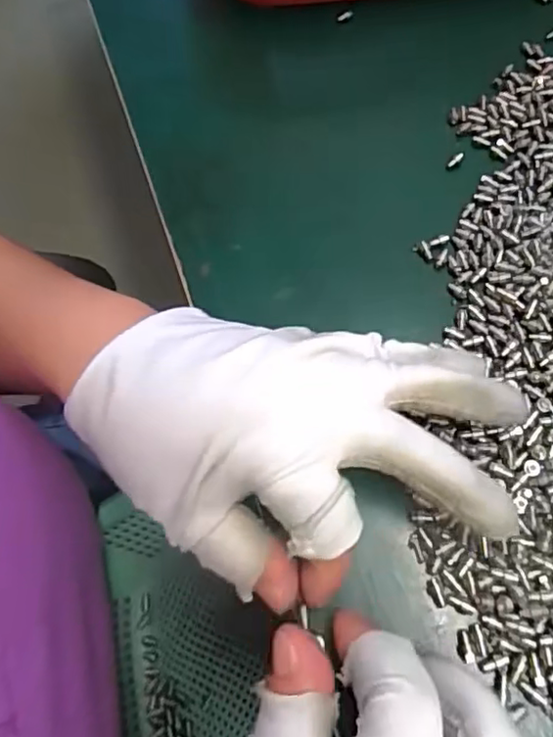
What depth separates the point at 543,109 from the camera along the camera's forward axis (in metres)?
0.29

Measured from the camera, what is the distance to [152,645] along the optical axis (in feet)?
1.36

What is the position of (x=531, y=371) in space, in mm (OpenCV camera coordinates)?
(114, -3, 247)

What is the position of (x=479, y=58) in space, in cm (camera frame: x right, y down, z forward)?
(15.7, -24.0, 40.1)

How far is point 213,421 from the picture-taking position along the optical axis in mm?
205

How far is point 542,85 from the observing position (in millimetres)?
294

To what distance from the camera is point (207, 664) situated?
16.09 inches

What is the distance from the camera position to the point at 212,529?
222 millimetres

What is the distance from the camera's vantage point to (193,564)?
0.43 m

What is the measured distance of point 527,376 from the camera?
0.25m

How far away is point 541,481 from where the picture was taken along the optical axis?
8.97 inches
